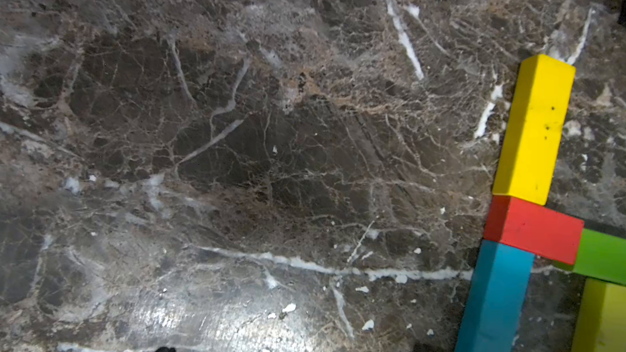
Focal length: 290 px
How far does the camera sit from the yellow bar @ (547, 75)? ~0.189 meters
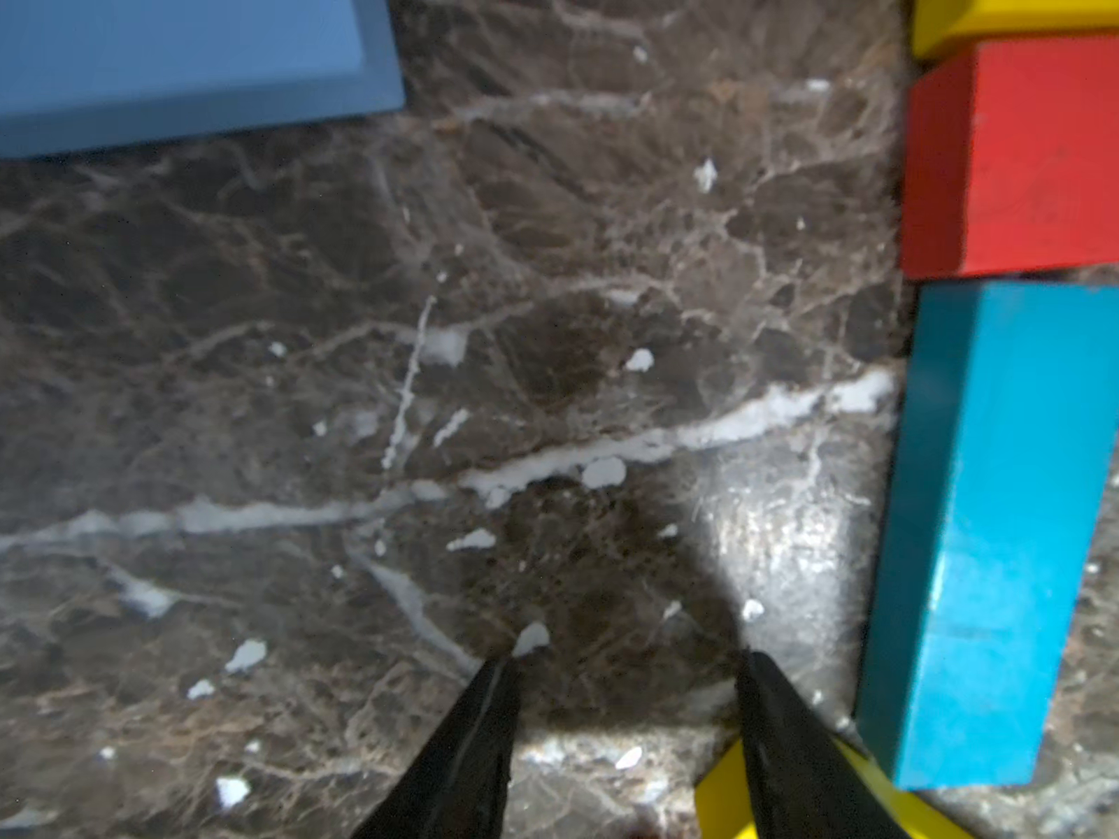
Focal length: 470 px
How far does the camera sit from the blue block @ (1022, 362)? ~0.073 meters
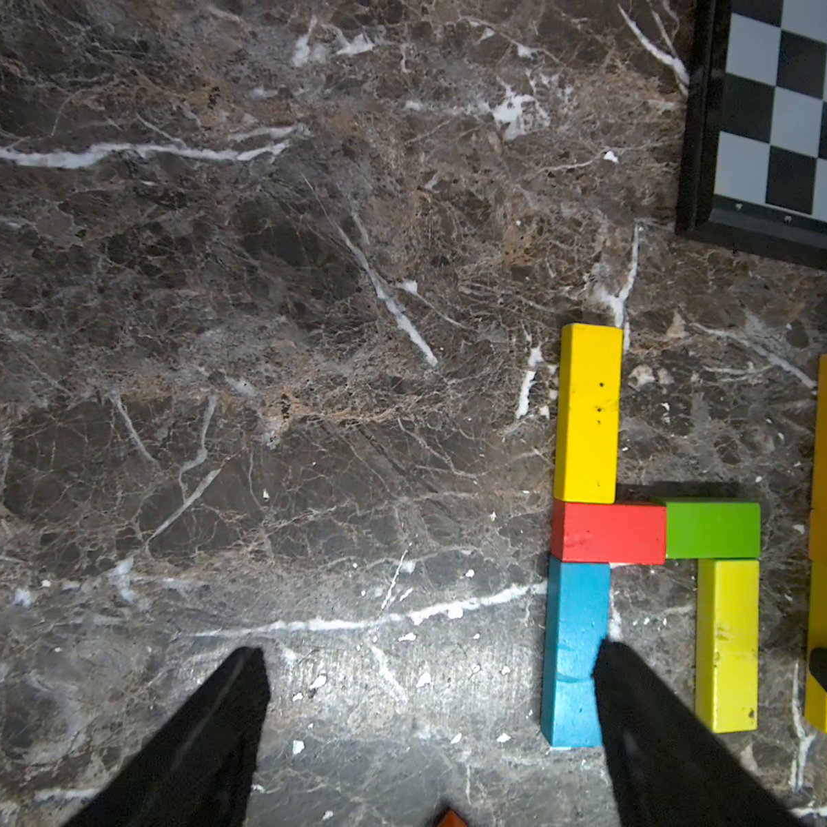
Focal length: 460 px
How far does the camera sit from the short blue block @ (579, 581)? ~0.245 meters
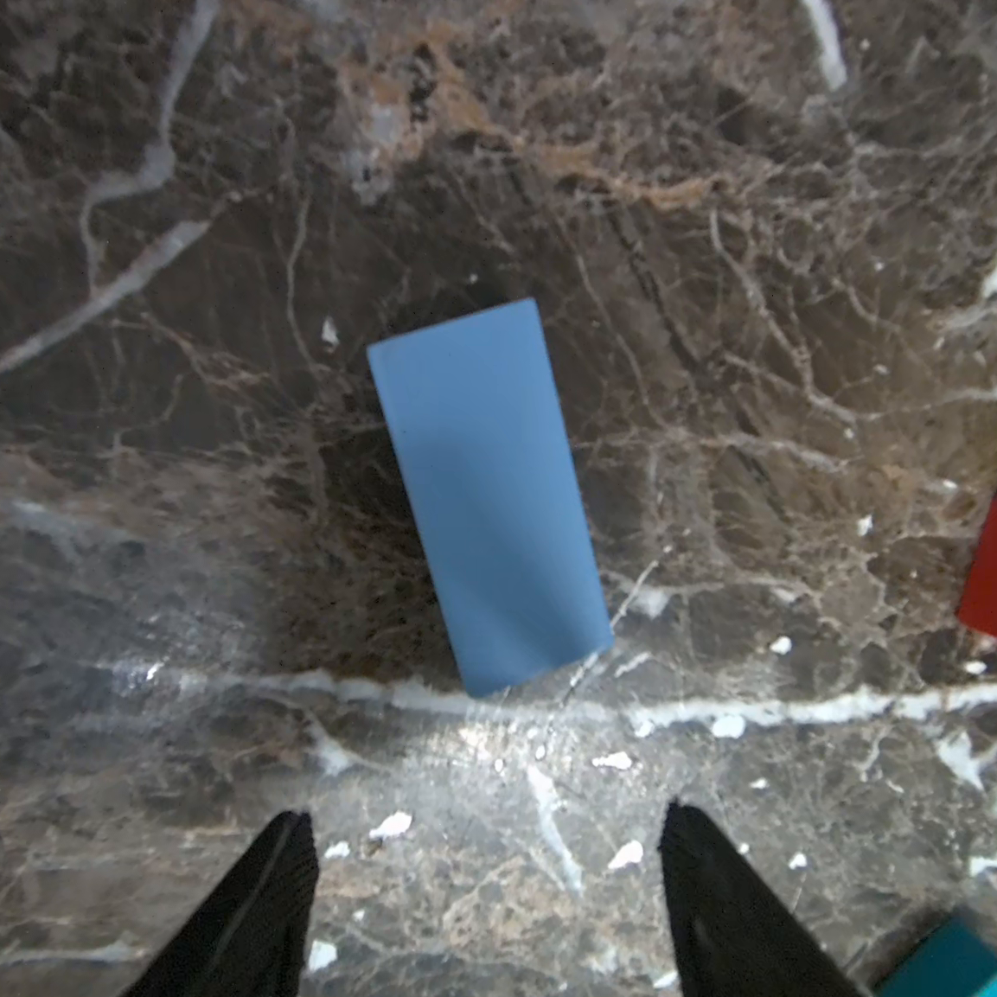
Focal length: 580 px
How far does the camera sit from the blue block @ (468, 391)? ~0.096 meters
